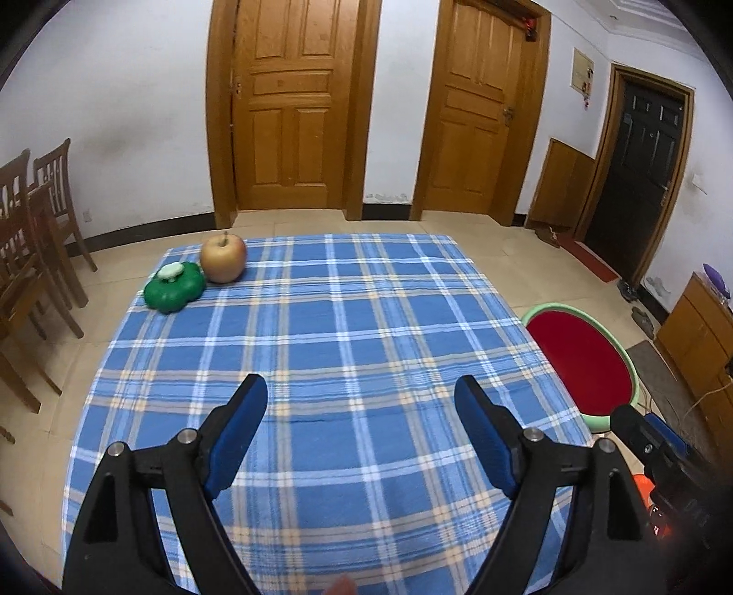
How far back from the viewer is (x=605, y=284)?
1.648 metres

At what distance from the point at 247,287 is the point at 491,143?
2.303m

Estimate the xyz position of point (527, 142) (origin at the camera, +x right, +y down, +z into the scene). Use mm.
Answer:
(1285, -1259, 1673)

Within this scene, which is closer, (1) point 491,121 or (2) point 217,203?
(2) point 217,203

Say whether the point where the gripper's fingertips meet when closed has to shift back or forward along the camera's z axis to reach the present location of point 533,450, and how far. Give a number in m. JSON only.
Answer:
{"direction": "back", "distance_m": 0.068}

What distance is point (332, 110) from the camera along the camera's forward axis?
152.3 cm

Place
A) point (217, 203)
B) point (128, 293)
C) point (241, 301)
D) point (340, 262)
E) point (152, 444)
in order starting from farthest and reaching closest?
point (217, 203)
point (128, 293)
point (340, 262)
point (241, 301)
point (152, 444)

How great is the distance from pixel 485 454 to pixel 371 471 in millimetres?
147

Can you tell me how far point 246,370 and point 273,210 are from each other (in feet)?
6.211

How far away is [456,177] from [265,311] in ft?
7.082

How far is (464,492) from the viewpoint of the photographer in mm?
179

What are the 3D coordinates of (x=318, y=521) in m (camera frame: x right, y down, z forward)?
(-0.032, 0.158, 0.157)

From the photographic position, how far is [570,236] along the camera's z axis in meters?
2.293

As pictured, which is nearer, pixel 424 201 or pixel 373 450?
pixel 373 450

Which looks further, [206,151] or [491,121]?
[491,121]

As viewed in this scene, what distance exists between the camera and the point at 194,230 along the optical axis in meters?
1.623

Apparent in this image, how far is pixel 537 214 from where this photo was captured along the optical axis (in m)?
2.129

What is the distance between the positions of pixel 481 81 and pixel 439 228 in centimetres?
125.8

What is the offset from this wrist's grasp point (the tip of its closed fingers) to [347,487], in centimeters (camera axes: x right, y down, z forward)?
(-1.2, 10.6, 5.1)

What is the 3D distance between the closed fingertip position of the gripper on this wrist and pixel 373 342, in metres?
0.173

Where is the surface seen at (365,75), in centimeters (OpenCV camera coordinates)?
(1.1, -132.0, 124.1)

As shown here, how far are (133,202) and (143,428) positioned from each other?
195.6 cm

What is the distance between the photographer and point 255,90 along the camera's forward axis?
4.451 feet

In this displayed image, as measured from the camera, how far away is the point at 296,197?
1899mm

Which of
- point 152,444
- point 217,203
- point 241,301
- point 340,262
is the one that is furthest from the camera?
point 217,203

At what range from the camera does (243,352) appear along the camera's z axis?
274 mm

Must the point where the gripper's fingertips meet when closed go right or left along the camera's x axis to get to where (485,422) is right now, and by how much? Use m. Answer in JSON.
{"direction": "right", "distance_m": 0.041}
